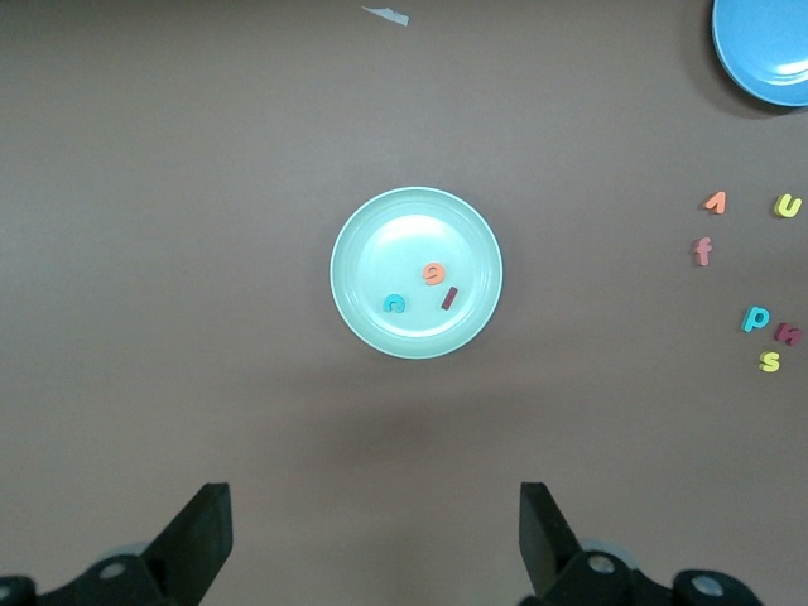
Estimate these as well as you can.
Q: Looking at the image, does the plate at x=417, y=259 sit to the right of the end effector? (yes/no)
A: yes
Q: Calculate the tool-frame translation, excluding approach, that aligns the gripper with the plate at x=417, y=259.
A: right by 2.1 centimeters / up by 8.3 centimeters
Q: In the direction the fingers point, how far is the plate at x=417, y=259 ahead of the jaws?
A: around 42.3 centimeters
